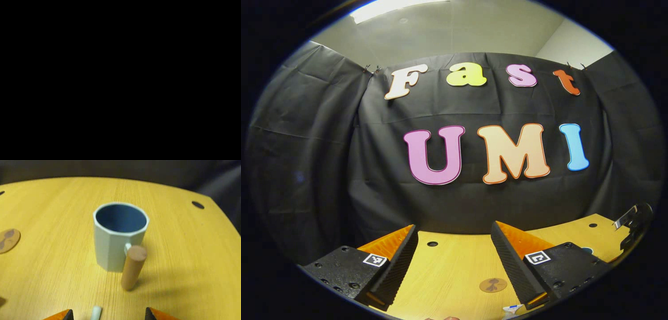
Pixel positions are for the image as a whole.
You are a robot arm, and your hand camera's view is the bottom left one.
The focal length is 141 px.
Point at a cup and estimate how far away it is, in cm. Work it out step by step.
Location: (119, 236)
Edge pixels: (94, 237), (143, 237)
Apparent span = 143 - 94 = 49 px
Actual span: about 6.6 cm
Depth = focal length * actual span / apparent span = 141 * 6.6 / 49 = 19.0 cm
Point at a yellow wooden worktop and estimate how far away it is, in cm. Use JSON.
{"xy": [48, 267], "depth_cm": 24.8}
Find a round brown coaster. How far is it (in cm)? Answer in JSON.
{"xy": [6, 240], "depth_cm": 27.9}
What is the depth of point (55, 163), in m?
0.466
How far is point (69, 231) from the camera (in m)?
0.312
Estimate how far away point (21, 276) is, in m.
0.228
